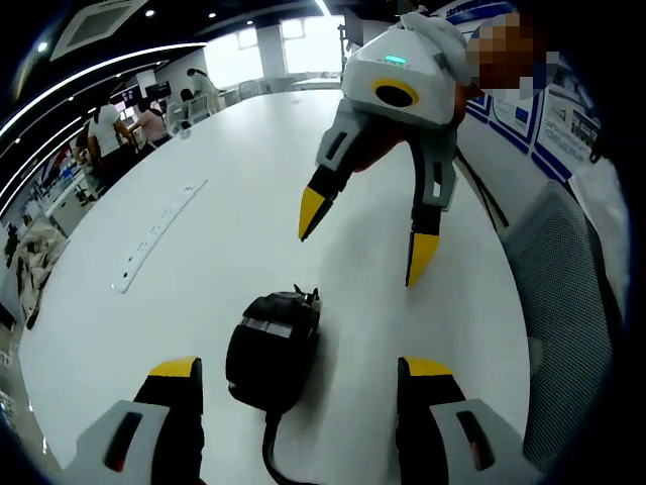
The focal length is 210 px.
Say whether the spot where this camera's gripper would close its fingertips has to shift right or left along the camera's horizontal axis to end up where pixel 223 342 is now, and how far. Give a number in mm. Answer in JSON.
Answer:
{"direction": "left", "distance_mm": 90}

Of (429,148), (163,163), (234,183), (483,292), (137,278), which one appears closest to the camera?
(429,148)

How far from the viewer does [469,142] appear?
1.47m

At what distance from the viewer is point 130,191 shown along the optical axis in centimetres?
47.6

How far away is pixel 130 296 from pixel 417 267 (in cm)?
36.3

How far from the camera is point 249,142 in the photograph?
54.1 centimetres

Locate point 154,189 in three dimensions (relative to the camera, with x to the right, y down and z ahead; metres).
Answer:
(-0.408, -0.176, 0.439)

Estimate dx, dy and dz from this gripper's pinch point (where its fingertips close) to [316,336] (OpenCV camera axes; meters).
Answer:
(0.003, 0.015, 0.069)

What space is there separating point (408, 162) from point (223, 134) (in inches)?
25.07

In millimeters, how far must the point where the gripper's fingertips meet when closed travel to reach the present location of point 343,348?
78

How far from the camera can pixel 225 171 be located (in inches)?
16.95

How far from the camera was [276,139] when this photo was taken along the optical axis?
1.755 feet

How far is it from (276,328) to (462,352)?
19.1 centimetres

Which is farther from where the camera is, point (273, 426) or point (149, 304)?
point (149, 304)

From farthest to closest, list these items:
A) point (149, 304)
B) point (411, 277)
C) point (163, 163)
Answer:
point (163, 163), point (149, 304), point (411, 277)

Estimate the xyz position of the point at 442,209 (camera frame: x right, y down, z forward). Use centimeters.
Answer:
(10.4, -3.6, 14.1)

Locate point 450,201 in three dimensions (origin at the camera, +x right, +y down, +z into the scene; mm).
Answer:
(112, -43, 139)

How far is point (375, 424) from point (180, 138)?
116.4 cm

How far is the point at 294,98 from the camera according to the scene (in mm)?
1092

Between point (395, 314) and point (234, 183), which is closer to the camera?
point (395, 314)

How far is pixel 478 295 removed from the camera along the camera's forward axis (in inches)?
7.82

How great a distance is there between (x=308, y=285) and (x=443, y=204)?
15.6 cm

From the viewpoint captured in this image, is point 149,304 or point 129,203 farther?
point 129,203

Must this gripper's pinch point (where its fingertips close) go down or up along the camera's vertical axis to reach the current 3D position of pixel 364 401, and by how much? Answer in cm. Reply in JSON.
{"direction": "down", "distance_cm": 6.7}

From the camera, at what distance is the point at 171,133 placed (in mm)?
2063

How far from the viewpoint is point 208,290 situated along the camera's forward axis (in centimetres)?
23.3

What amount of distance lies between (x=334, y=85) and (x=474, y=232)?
112.36 inches
